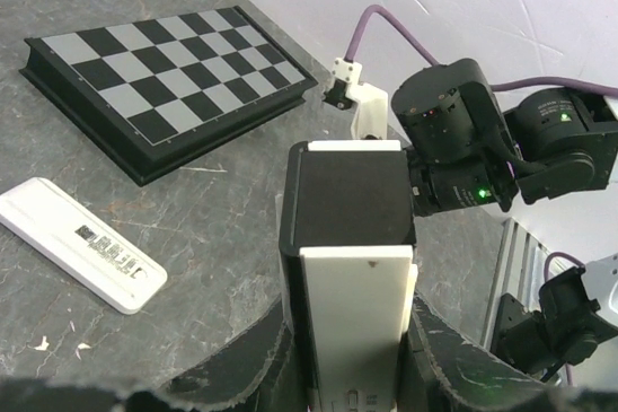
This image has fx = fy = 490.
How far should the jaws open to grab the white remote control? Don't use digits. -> four centimetres
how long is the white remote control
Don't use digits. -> thirteen centimetres
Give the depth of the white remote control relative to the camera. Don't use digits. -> thirty-six centimetres
